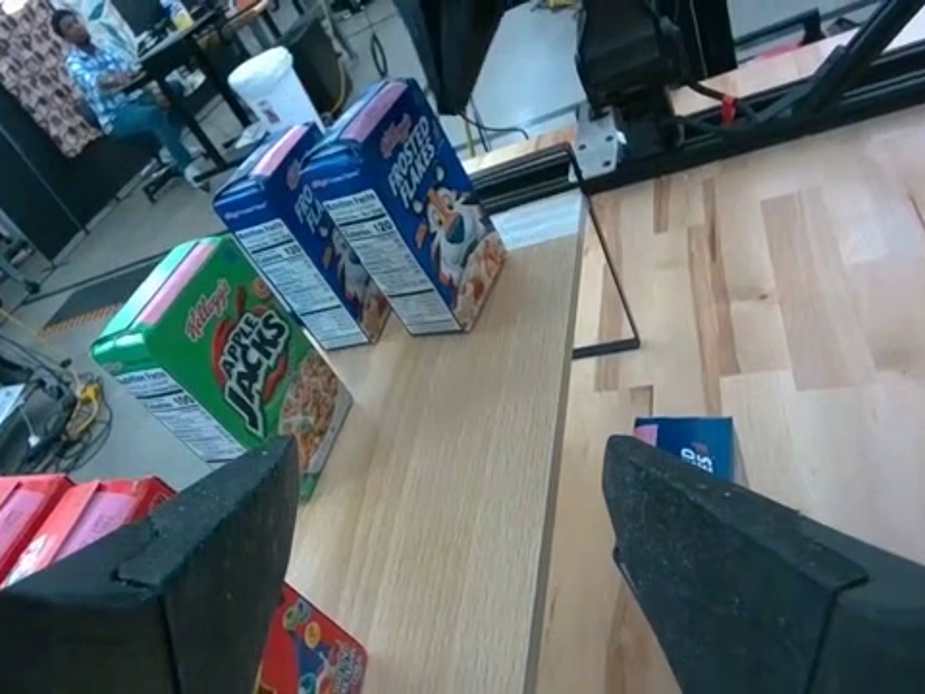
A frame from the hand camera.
Wrist camera up/down from the gripper axis toward the blue box near column 384, row 174: up
in-hand camera vertical offset from the tool axis to the red cereal box near column 317, row 658 (cm; count down as positive): 11.7
sideways alignment to the blue box near column 384, row 174 (cm; count right as positive): -1.7
the green cereal box near column 209, row 353 lateral displacement relative to the gripper (cm; count right as positive): -9.4
